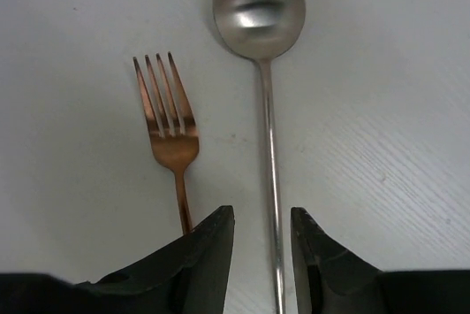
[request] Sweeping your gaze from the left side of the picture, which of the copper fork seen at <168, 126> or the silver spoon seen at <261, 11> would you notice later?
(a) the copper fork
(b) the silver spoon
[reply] (b)
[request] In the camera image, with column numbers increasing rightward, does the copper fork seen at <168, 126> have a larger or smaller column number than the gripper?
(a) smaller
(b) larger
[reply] (a)
